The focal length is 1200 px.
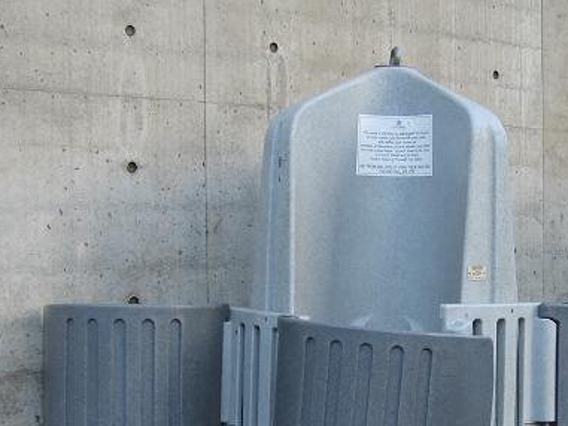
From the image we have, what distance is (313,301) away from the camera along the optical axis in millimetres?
3770

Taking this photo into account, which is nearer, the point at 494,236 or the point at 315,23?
the point at 494,236

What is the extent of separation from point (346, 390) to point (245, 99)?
151 cm

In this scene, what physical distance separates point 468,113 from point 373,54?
118cm

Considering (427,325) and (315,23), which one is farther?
(315,23)

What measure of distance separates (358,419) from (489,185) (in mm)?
872

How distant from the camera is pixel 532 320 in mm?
3646

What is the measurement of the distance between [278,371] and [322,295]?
46 centimetres

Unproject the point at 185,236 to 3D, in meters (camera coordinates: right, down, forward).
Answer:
(-0.35, 0.08, 4.27)

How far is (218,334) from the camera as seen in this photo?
3901 millimetres

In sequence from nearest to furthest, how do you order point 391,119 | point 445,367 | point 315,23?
point 445,367, point 391,119, point 315,23

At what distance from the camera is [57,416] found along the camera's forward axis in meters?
3.77

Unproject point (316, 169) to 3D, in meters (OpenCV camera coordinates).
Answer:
(0.10, -0.14, 3.76)

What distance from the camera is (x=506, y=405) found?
3.58 metres

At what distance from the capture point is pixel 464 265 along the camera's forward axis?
3.56 meters

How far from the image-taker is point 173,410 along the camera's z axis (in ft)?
12.4

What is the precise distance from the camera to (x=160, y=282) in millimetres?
4209

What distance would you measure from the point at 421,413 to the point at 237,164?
4.92 ft

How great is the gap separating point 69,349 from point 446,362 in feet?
4.05

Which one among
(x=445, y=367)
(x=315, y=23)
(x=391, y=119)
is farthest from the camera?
(x=315, y=23)

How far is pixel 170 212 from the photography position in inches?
167

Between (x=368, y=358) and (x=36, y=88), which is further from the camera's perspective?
(x=36, y=88)

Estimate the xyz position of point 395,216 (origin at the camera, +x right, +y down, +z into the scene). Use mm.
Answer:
(353, 11, 3775)
